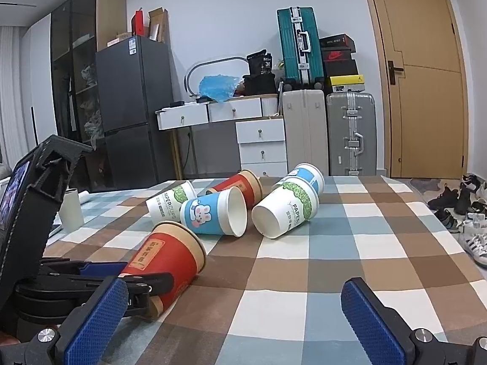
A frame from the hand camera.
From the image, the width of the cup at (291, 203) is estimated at 6 cm.
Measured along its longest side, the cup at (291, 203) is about 11 cm.
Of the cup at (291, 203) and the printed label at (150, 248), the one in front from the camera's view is the printed label.
